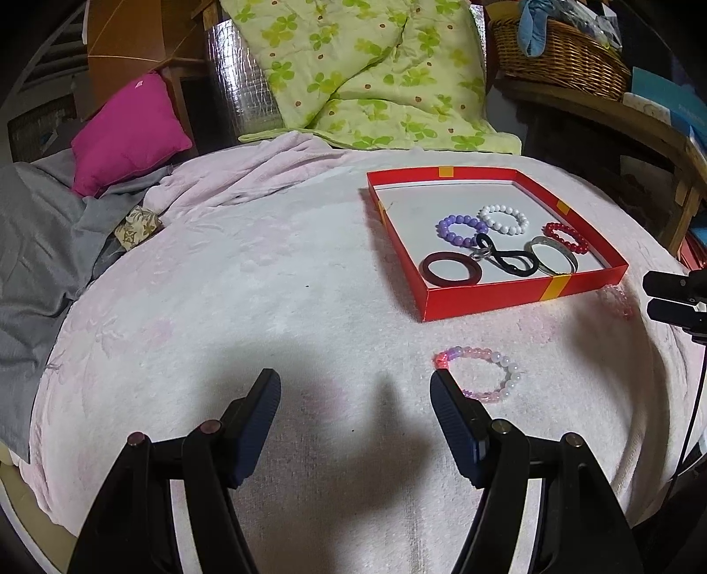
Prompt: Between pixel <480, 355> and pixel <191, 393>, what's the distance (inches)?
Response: I get 8.6 in.

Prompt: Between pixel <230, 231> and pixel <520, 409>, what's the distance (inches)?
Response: I get 15.6 in.

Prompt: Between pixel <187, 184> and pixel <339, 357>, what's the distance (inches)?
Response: I get 21.8 in.

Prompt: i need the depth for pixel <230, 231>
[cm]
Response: Looks like 35.5 cm.

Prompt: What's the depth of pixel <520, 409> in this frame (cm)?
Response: It's roughly 14.3 cm from the lens.

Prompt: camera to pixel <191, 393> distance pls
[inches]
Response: That's 6.9 in.

